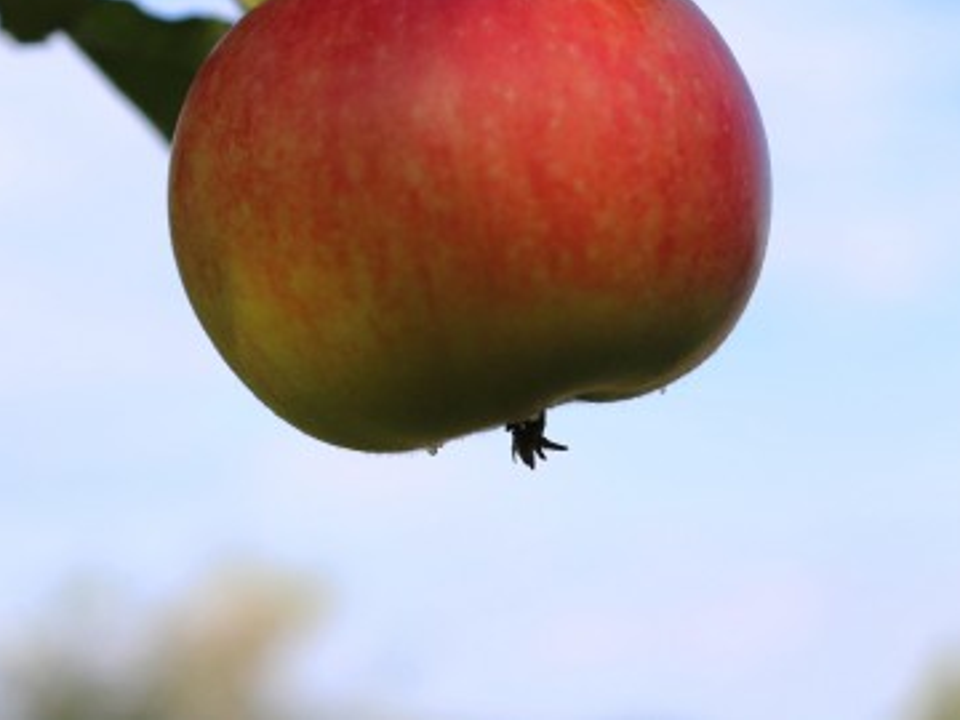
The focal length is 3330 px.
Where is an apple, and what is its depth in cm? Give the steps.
Position in the image: (465, 193)
Edge pixels: (172, 241), (764, 145)
Span in the image = √((764 - 172)² + (241 - 145)²) = 600 px
True span ≈ 7.1 cm
Depth = focal length × true span / span in the image = 3330 × 7.1 / 600 = 39.4 cm
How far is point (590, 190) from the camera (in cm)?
38.9
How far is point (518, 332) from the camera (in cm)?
39.0
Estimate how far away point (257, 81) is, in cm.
39.8
